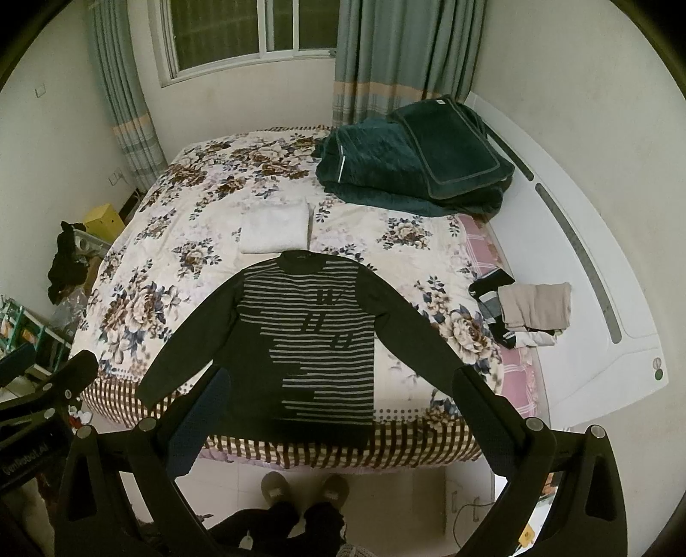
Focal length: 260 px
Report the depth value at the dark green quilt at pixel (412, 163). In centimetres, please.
99.3 cm
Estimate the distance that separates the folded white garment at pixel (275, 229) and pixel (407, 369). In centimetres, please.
66.3 cm
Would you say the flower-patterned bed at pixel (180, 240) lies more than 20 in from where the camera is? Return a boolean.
true
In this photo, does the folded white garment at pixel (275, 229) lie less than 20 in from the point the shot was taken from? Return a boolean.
false
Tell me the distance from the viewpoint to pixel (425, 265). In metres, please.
0.937 m
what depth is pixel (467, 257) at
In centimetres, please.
97.0 cm
